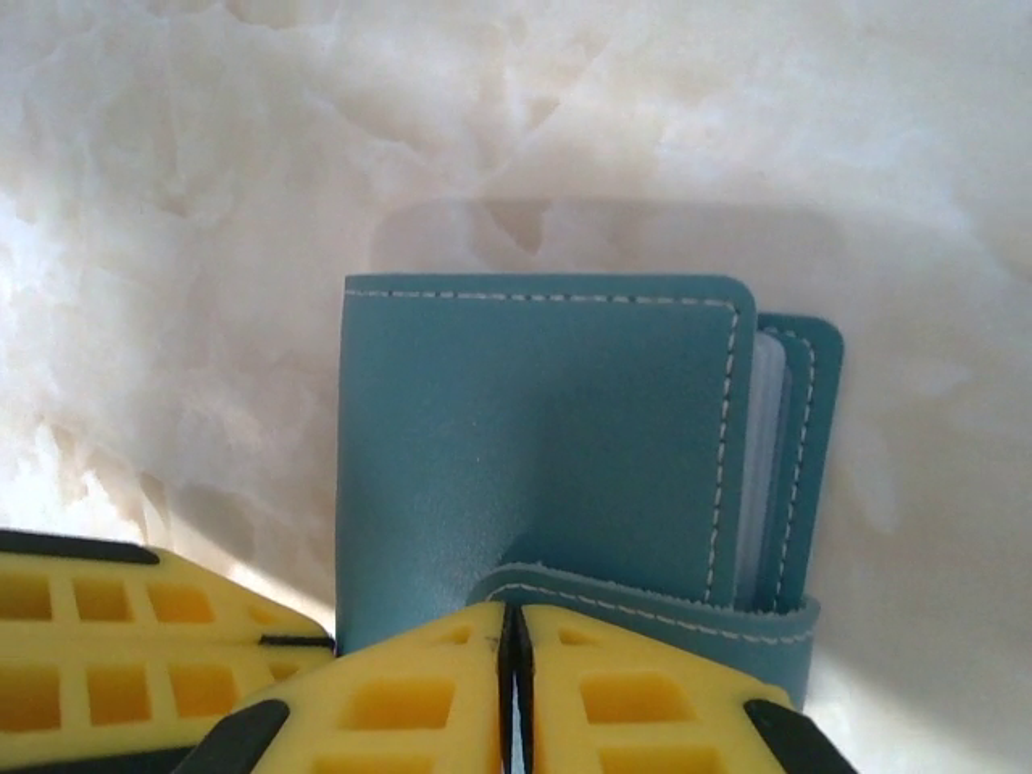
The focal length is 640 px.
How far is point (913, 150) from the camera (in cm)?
8.5
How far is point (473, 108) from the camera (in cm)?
11.1
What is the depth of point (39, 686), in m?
0.083
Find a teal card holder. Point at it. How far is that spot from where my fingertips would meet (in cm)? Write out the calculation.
Where the fingertips would meet: pixel (520, 633), depth: about 9.3 cm
Teal card holder: pixel (542, 426), depth: about 9.4 cm
Ahead = object depth - fingertip depth = 9.4 - 9.3 = 0.1 cm
Right of the fingertips: about 0.3 cm
Down from the fingertips: about -3.0 cm
Distance = sqrt(ahead^2 + right^2 + down^2) = sqrt(0.1^2 + 0.3^2 + (-3.0)^2) = 3.0 cm
